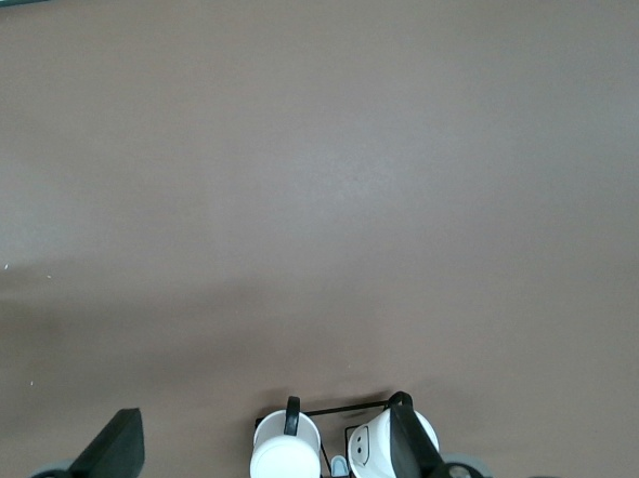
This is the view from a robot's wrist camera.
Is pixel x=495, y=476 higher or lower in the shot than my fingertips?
Lower.
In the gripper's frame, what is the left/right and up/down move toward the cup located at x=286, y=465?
0.003 meters to the right; 0.235 meters down.
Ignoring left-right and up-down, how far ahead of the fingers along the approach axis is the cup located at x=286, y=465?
0.331 meters.
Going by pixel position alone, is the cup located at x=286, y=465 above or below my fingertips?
Below.
